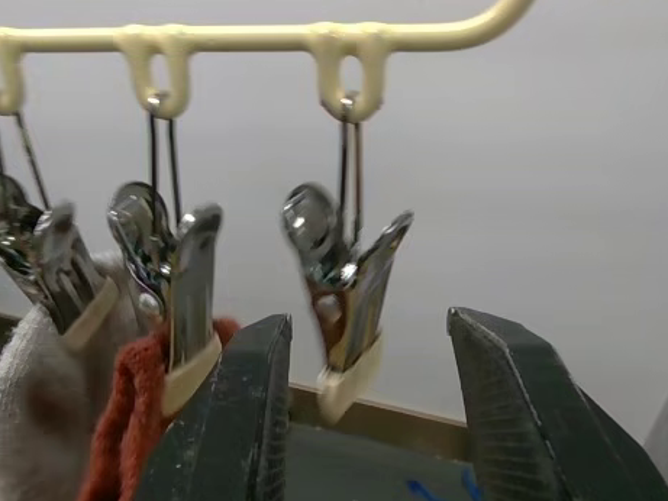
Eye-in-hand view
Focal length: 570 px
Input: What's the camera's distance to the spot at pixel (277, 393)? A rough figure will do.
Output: That's 8 cm.
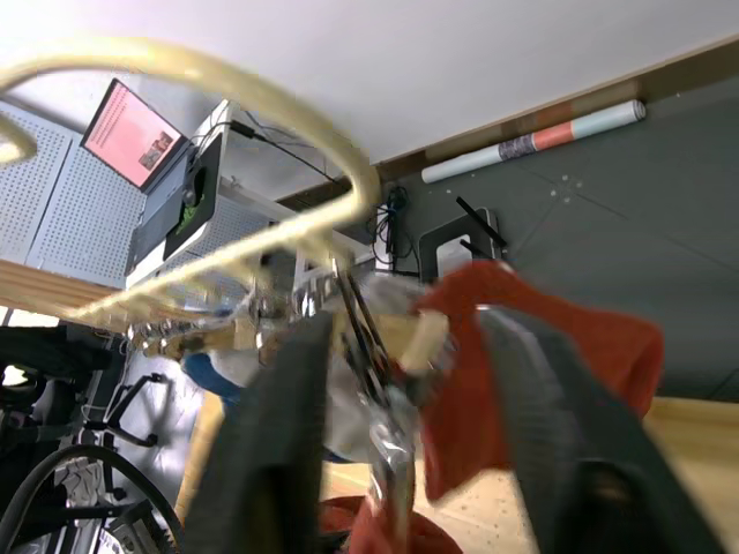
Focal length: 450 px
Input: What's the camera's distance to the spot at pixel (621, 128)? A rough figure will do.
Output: That's 102 cm.
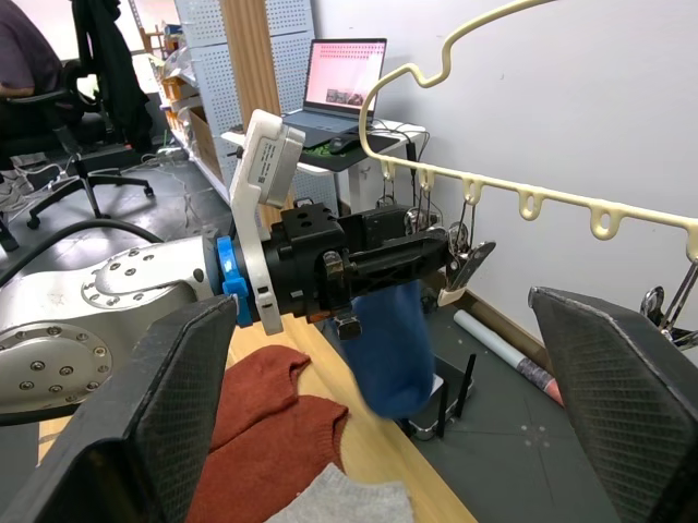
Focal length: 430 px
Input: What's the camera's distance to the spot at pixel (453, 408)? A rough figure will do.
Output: That's 112 cm.
